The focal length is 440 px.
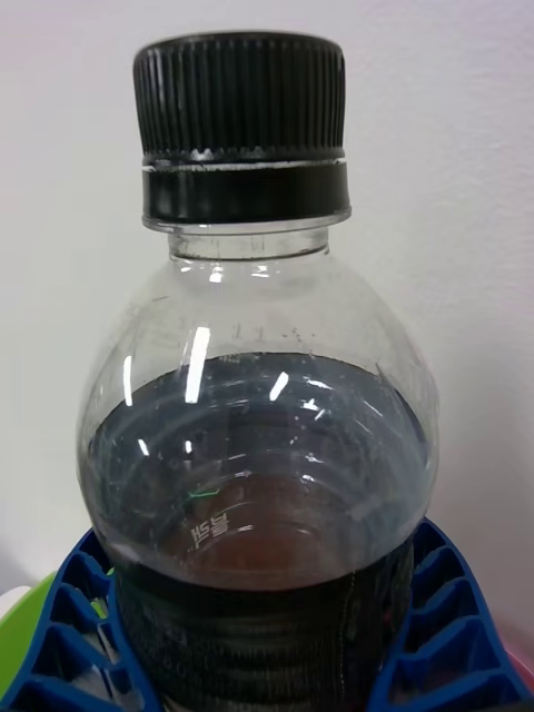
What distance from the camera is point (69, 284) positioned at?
13.56 inches

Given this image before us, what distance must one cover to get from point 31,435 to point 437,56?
47.9cm

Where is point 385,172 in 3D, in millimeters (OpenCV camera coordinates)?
(70, -107, 249)

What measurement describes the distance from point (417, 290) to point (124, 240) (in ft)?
0.670

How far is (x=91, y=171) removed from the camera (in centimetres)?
29.6

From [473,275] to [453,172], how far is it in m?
0.059

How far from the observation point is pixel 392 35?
0.736 ft

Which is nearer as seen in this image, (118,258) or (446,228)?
(446,228)

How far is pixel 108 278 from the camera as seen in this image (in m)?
0.331

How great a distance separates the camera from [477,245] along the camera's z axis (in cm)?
24.9

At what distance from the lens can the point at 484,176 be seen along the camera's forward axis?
23.4cm

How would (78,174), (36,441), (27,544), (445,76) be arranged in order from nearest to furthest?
(445,76) → (78,174) → (36,441) → (27,544)

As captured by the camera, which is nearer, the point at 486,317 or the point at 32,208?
the point at 486,317

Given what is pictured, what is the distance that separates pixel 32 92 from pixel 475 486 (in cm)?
40.7

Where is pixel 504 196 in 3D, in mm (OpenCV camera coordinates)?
(131, -88, 234)

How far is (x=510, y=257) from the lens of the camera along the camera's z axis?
0.244 meters

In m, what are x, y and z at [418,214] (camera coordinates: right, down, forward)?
(0.091, -0.084, 0.252)

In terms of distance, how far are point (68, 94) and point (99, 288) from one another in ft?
0.430

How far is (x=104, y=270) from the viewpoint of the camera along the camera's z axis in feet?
1.081

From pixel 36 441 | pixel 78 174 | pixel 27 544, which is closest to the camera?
pixel 78 174

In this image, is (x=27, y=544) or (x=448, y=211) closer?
(x=448, y=211)

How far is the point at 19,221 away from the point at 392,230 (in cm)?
27.4

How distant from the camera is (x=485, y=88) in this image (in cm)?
21.9
